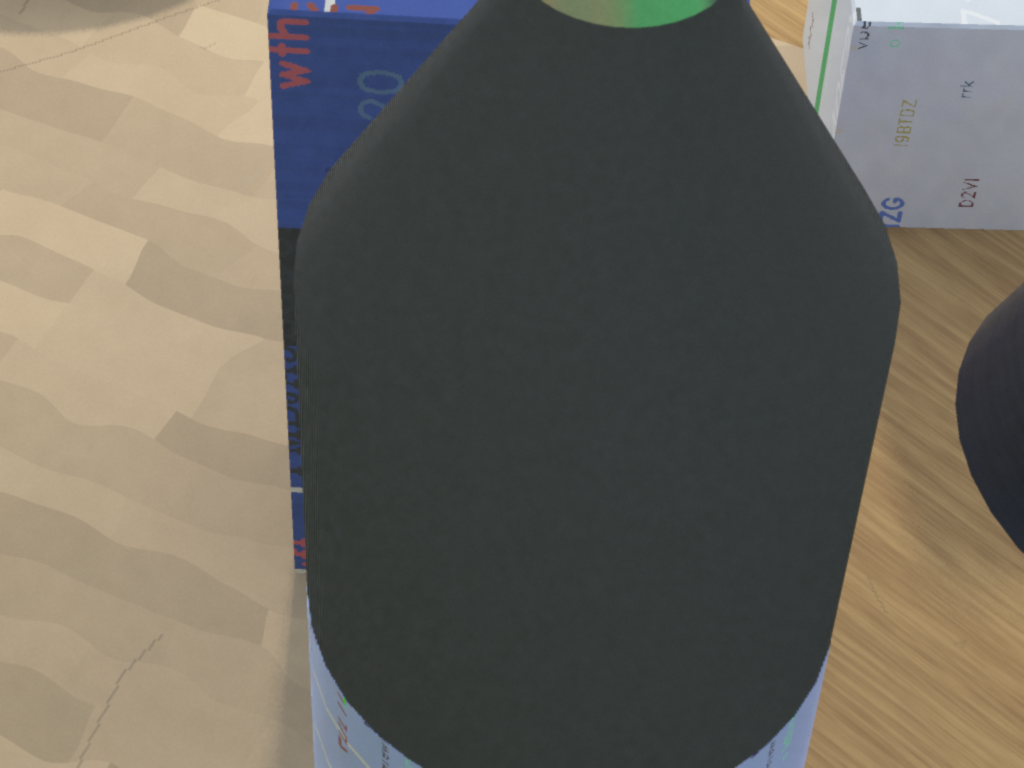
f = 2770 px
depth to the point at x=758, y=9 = 778 millimeters
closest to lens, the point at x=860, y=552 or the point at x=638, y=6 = the point at x=638, y=6
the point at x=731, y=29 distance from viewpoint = 355 millimeters
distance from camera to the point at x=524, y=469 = 373 millimeters
